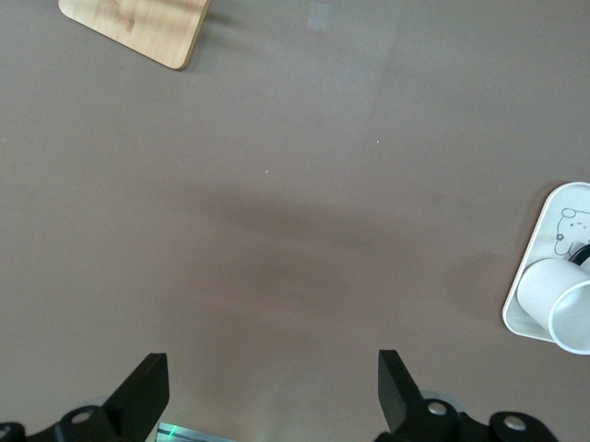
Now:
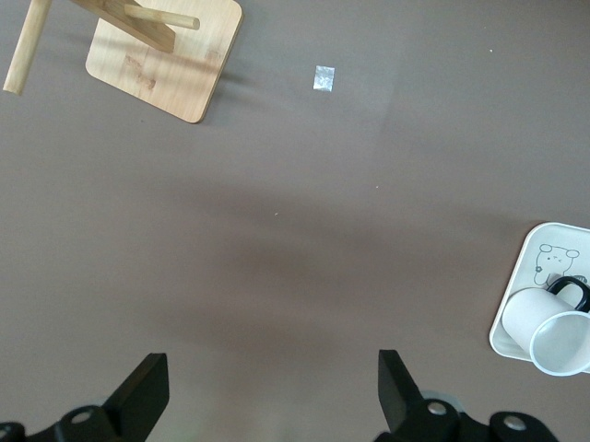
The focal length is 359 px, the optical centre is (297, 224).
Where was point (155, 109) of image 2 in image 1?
[135, 53]
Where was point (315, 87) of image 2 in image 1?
[309, 27]
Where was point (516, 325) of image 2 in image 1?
[533, 300]
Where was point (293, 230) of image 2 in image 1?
[285, 190]
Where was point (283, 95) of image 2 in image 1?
[274, 37]
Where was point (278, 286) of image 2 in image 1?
[269, 253]
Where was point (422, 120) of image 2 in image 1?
[429, 65]
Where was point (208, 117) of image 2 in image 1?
[193, 62]
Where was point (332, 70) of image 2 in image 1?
[328, 8]
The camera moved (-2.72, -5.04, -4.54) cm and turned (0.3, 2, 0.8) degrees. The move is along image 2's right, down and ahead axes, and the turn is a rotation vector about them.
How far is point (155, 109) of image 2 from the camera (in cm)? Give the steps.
Same point in image 1: (135, 53)
Lens distortion: small
Corrected for the turn = (135, 53) rotated by (-0.3, -2, -0.8) degrees = (118, 55)
Shift in y = 55 - 109 = -54 px
Pixels from centre = 55 - 224 = -169 px
Depth = (focal length * move down - pixels from centre * move ahead) / shift = (359 * (-5.04) - (-169) * (-4.54)) / (-54) = (-1809.36 - 767.26) / (-54) = -2576.62 / (-54) = 47.7 cm
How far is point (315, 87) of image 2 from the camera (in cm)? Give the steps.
Same point in image 1: (309, 27)
Lens distortion: small
Corrected for the turn = (309, 27) rotated by (-0.3, -2, -0.8) degrees = (294, 29)
Shift in y = 29 - 87 = -58 px
Pixels from centre = 29 - 224 = -195 px
Depth = (focal length * move down - pixels from centre * move ahead) / shift = (359 * (-5.04) - (-195) * (-4.54)) / (-58) = (-1809.36 - 885.3) / (-58) = -2694.66 / (-58) = 46.5 cm
